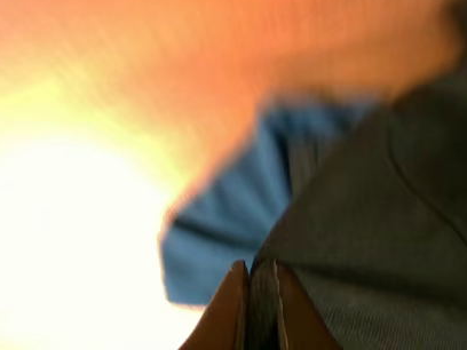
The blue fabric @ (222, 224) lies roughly 0.211 metres from the fingertips.
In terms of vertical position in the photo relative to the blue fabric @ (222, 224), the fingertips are further down.
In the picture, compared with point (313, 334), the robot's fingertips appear higher.
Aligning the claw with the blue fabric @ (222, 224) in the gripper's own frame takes 0.037 metres to the left and 0.114 metres down.
